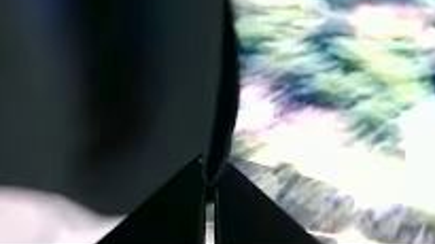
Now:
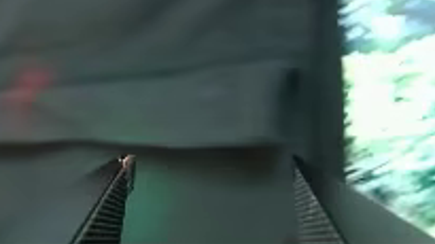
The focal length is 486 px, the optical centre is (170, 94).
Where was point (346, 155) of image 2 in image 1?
moved
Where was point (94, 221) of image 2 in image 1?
on the gripper
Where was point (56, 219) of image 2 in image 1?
on the gripper
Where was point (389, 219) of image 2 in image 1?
on the gripper
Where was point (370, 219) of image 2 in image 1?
on the gripper
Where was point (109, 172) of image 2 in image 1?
on the gripper
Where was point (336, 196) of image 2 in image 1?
on the gripper
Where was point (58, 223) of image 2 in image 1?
on the gripper
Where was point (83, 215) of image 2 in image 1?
on the gripper
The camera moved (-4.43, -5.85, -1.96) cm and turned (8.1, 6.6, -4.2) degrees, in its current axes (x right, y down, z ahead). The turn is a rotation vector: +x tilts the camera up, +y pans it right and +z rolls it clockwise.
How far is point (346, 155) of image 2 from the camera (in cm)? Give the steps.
Same point in image 1: it moved, so can't triangulate
Depth by eye: about 21.4 cm
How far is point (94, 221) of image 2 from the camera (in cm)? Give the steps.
Same point in image 1: it moves with the camera, so can't triangulate
Depth by eye: about 12.8 cm
